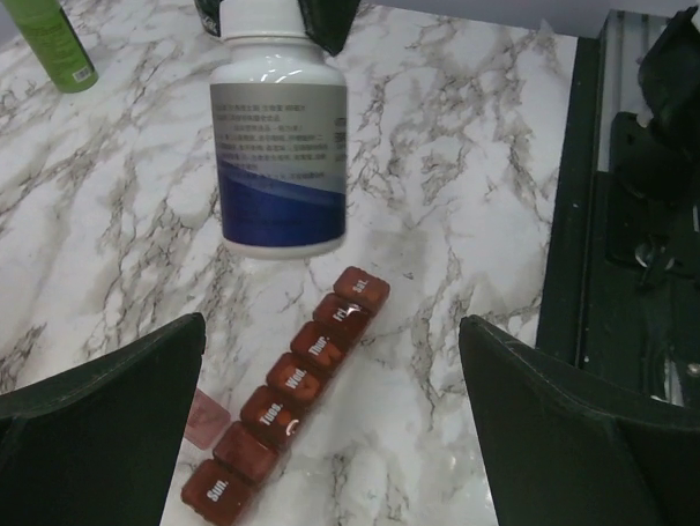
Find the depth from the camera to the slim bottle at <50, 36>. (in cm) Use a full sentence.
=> The estimated depth of the slim bottle at <50, 36> from the camera is 48 centimetres.
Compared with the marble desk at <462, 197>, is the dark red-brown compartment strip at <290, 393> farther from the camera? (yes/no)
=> no
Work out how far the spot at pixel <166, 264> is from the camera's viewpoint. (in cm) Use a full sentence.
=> The distance from the camera to the spot at pixel <166, 264> is 39 centimetres.
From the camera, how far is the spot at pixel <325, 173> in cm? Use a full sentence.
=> The depth of the spot at pixel <325, 173> is 16 centimetres.
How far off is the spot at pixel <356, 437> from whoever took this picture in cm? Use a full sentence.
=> The distance between the lens and the spot at pixel <356, 437> is 31 centimetres.
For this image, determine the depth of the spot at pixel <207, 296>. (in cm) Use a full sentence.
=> The estimated depth of the spot at pixel <207, 296> from the camera is 38 centimetres.
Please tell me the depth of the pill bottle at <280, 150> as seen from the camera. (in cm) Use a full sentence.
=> The camera depth at the pill bottle at <280, 150> is 15 centimetres.
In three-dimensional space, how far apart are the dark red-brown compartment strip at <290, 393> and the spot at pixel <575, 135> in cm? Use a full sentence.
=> Going straight from the dark red-brown compartment strip at <290, 393> to the spot at pixel <575, 135> covers 40 centimetres.
